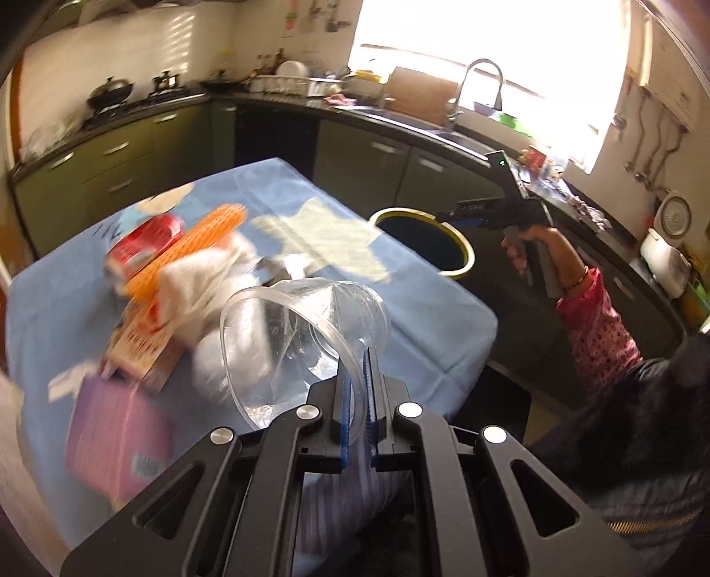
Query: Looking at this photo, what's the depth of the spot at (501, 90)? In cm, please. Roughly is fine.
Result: About 75 cm.
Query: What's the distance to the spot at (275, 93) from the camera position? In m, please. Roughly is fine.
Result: About 1.22 m.
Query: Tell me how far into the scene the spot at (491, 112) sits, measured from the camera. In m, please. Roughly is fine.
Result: About 0.99 m.
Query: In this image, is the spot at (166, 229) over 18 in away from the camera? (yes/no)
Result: No.
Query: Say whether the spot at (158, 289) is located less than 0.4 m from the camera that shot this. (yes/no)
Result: Yes.
